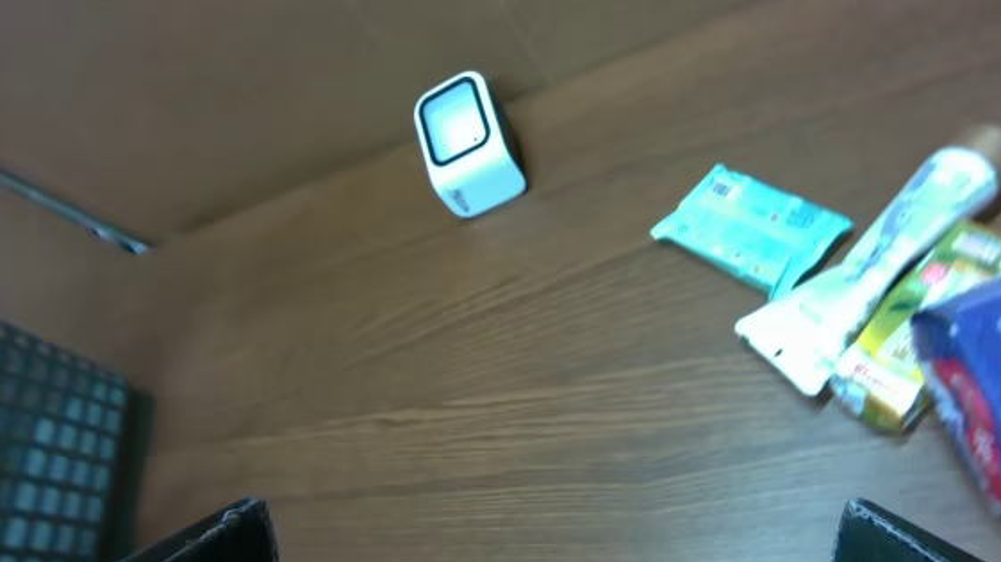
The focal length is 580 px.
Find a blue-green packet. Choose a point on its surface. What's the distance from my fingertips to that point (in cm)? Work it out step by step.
Where the fingertips would meet: at (550, 530), depth ≈ 9.5 cm
Blue-green packet: at (741, 222), depth ≈ 46.5 cm
Ahead = object depth - fingertip depth = 46.5 - 9.5 = 37.0 cm
Right of the fingertips ≈ 15.3 cm
Down from the fingertips ≈ -11.2 cm
Total distance = √(ahead² + right² + down²) = √(37.0² + 15.3² + (-11.2)²) = 41.6 cm
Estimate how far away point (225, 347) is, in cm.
75.4
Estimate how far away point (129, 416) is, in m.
0.746
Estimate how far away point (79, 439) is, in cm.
66.1
